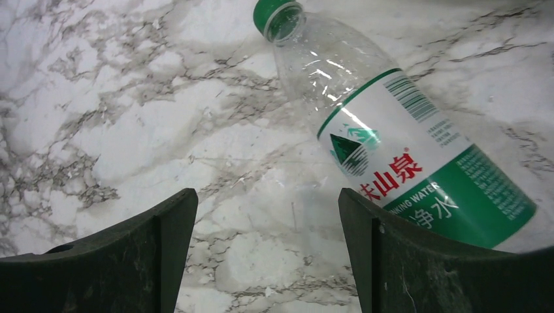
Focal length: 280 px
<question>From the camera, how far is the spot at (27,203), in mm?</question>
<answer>367 mm.</answer>
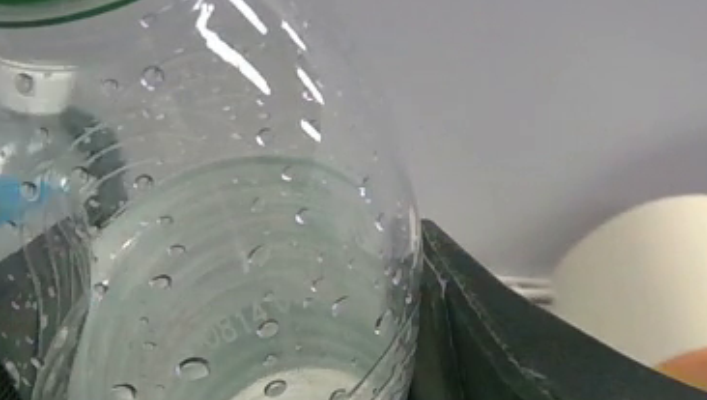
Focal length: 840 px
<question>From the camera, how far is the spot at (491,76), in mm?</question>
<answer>683 mm.</answer>
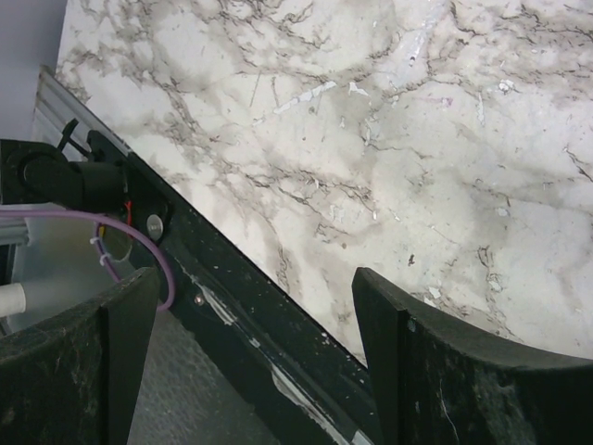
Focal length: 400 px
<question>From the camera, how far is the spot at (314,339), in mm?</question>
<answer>340 mm.</answer>
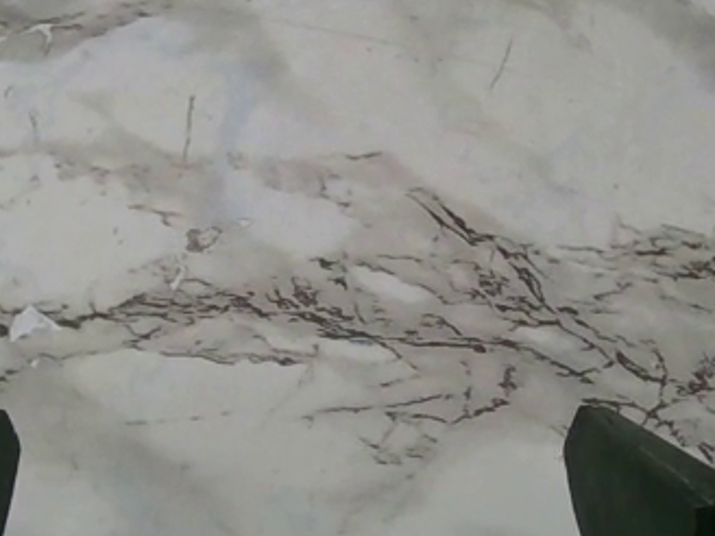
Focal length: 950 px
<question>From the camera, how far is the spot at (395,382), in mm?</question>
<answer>199 mm.</answer>
